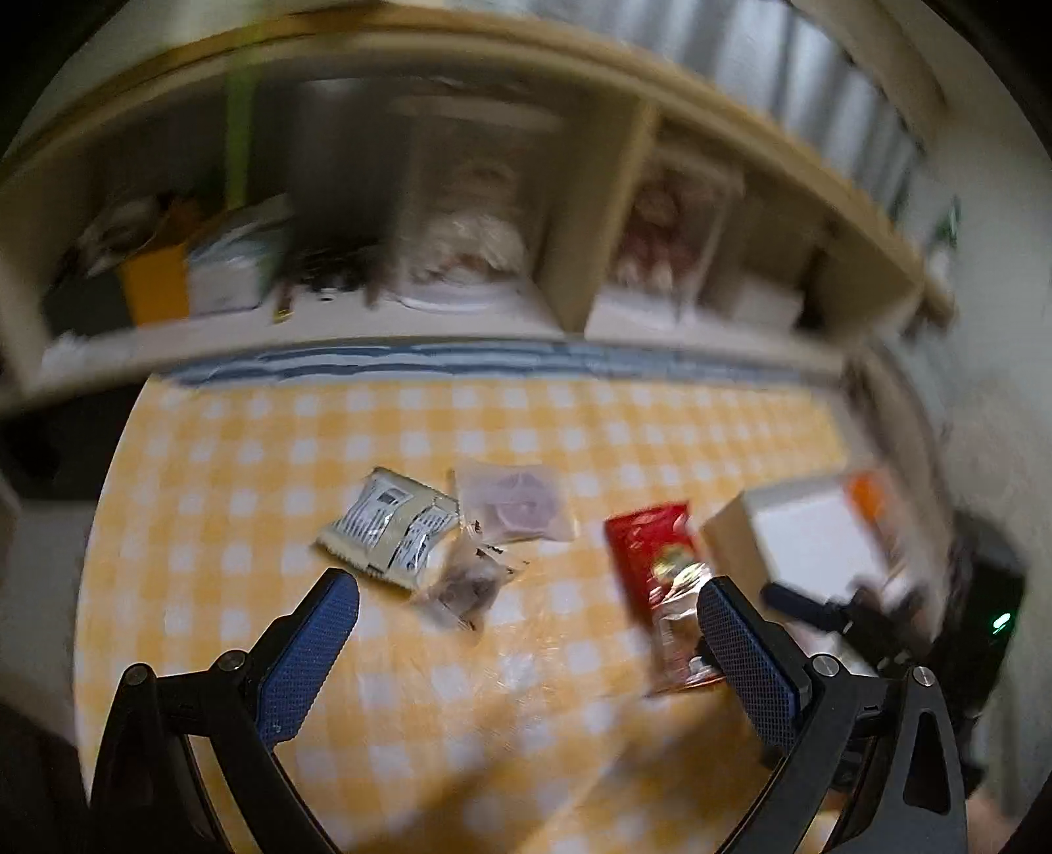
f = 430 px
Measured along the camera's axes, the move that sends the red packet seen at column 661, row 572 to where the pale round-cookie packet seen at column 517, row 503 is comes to 89 millimetres left, 43 millimetres up and 12 millimetres forward.
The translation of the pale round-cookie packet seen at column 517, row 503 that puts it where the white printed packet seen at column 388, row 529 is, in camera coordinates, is 66 millimetres left, 10 millimetres down and 45 millimetres back.
